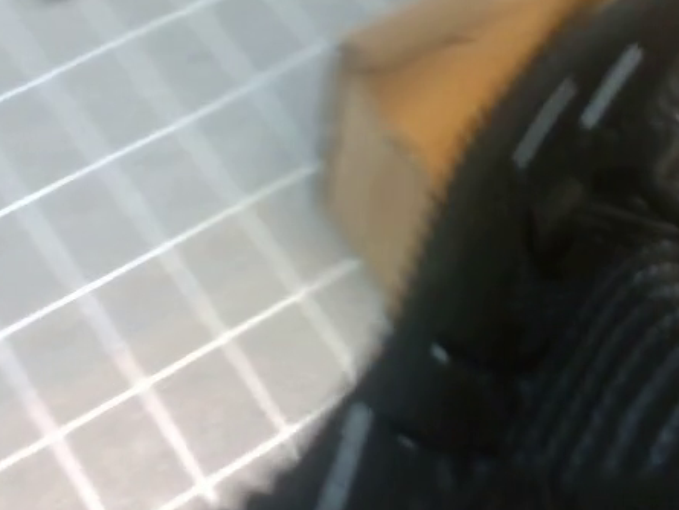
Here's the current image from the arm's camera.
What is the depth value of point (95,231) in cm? about 40.4 cm
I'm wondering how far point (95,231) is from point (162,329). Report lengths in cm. about 5.3 cm
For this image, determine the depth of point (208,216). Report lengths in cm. about 41.2 cm
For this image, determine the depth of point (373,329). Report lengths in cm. about 40.2 cm
